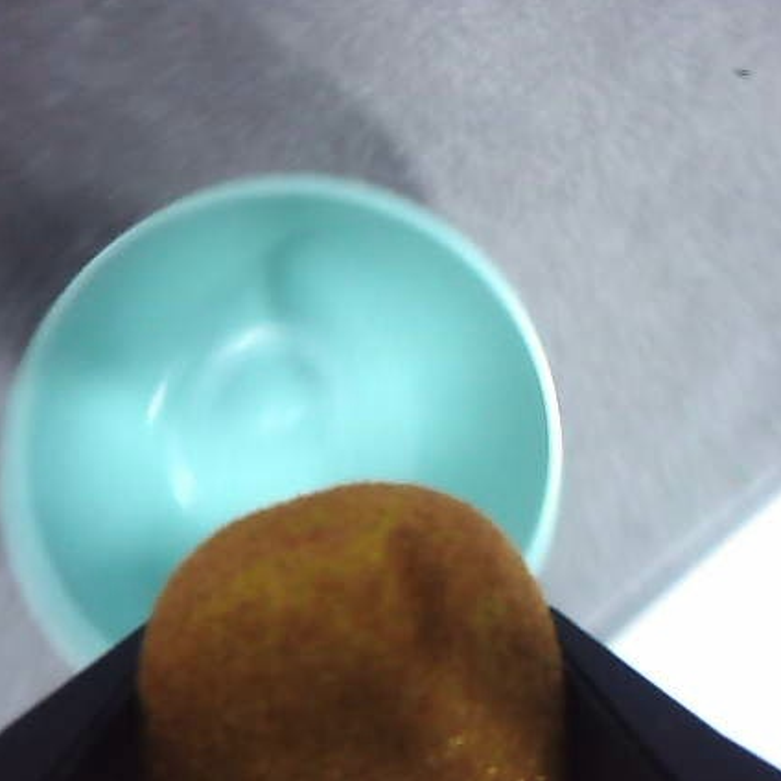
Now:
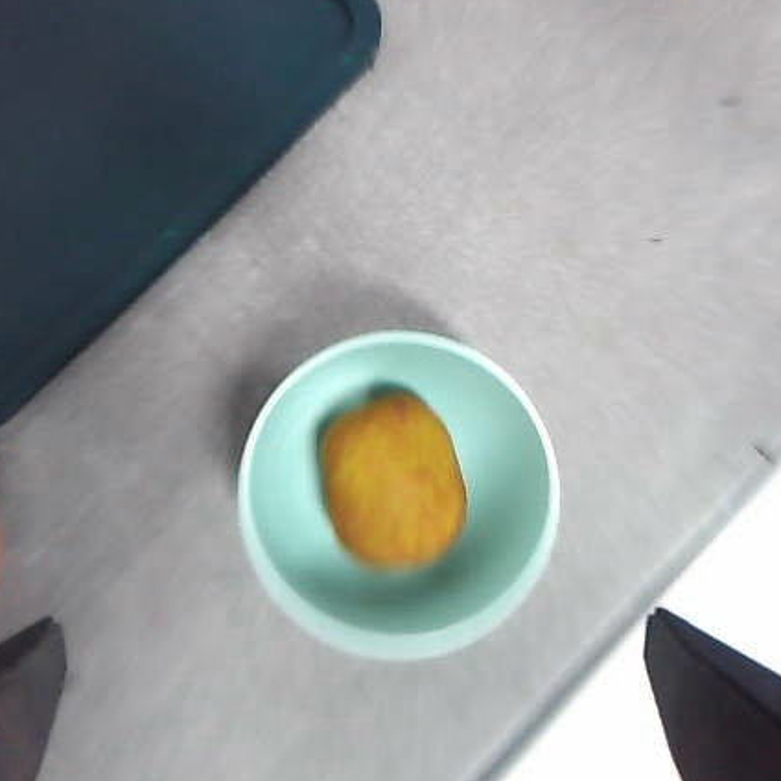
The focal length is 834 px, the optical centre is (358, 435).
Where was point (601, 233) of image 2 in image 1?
[667, 48]
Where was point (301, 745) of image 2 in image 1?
hidden
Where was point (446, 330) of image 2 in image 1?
[405, 178]
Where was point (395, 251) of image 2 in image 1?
[337, 24]
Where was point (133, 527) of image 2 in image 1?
out of view
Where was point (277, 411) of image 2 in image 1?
[101, 285]
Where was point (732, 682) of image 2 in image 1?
on the gripper
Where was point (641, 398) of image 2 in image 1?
[677, 322]
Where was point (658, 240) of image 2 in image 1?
[748, 75]
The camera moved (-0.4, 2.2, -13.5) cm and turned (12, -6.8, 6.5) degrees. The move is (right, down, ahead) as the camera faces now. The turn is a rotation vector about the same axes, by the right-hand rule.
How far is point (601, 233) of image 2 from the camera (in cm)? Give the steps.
In image 1: (667, 48)
Lens distortion: small
Without the rotation = (667, 48) rotated by (-12, 6.8, -6.5) degrees = (721, 195)
Parallax in x = 721 - 601 = 120 px
Pixels from centre = 721 - 358 = 363 px
Depth = (focal length * move right - pixels from centre * move ahead) / parallax = (834 * (-0.4) - 363 * (-13.5)) / 120 = (-333.6 - (-4900.5)) / 120 = 4566.9 / 120 = 38.1 cm
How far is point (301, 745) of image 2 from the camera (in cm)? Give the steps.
In image 1: hidden, so can't triangulate
Depth ≈ 35.7 cm
